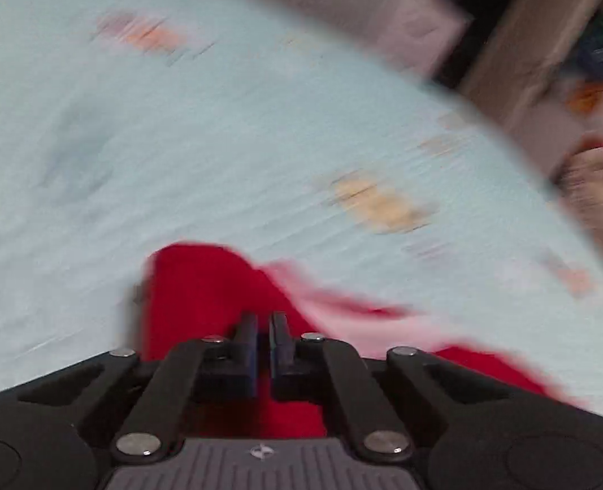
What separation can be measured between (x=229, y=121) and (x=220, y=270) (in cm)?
22.6

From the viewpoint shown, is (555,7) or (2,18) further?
(555,7)

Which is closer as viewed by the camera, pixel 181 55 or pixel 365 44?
pixel 181 55

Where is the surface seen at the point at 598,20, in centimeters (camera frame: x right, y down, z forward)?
(191.6, -134.2, 186.7)

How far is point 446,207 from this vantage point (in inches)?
18.12

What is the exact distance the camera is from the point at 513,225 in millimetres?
553

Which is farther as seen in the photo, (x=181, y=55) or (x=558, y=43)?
(x=558, y=43)

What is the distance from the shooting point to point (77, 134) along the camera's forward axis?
0.241 m

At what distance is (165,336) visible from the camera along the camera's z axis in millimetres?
141

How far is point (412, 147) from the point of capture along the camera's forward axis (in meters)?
0.566

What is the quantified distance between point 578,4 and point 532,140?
0.968m

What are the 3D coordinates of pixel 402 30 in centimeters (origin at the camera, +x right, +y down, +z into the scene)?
(53.5, -107.3, 189.5)

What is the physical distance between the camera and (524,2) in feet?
8.184

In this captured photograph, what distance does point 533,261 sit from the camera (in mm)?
492

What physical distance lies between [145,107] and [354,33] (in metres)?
1.885

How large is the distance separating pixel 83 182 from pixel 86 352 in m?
0.109

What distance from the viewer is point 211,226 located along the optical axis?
243 mm

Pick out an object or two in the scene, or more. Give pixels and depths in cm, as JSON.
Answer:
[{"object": "sweater", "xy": [201, 282], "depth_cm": 15.9}]
